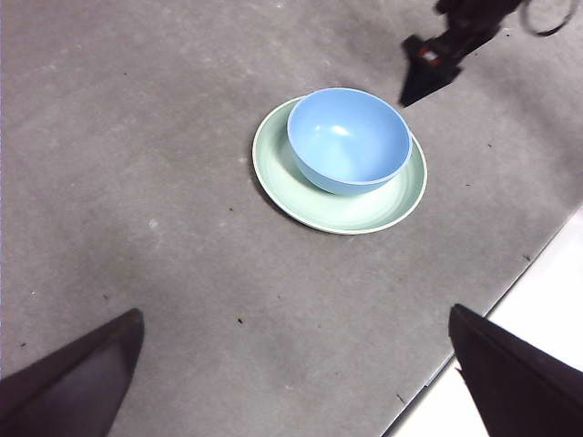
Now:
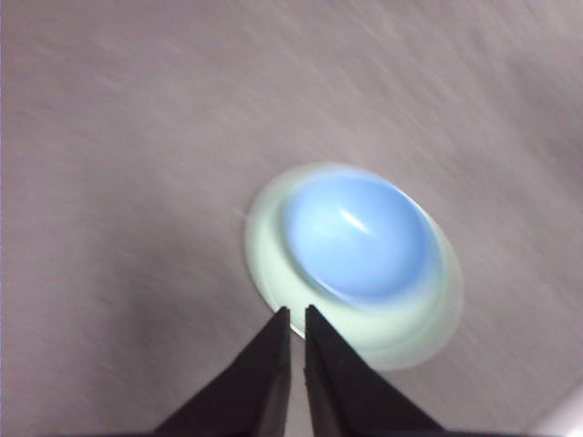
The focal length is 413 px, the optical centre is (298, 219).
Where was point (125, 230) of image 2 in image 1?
[28, 268]
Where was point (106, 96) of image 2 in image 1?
out of view
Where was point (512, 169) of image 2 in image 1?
[407, 114]
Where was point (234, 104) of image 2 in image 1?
[119, 109]
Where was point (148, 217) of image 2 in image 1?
[50, 248]
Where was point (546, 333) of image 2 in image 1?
[460, 262]
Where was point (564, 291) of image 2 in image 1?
[471, 219]
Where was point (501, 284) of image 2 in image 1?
[413, 226]
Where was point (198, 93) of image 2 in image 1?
[78, 106]
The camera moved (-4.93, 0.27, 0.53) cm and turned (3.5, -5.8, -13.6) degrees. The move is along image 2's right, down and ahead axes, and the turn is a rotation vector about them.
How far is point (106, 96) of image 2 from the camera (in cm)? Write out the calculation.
Same point in image 1: out of view, so can't triangulate
Depth ≈ 49.0 cm
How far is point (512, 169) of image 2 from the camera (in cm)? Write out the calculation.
Same point in image 1: (407, 114)
Lens distortion: small
With the camera's turn undone = (407, 114) rotated by (-3.5, 5.8, 13.6) degrees = (471, 171)
Shift in x = 471 - 512 = -41 px
Pixels from centre = 471 - 298 = 173 px
Depth = (focal length × move right - pixels from centre × move ahead) / shift = (413 × (-4.93) - 173 × 0.53) / (-41) = (-2036.09 - 91.69) / (-41) = -2127.78 / (-41) = 51.9 cm
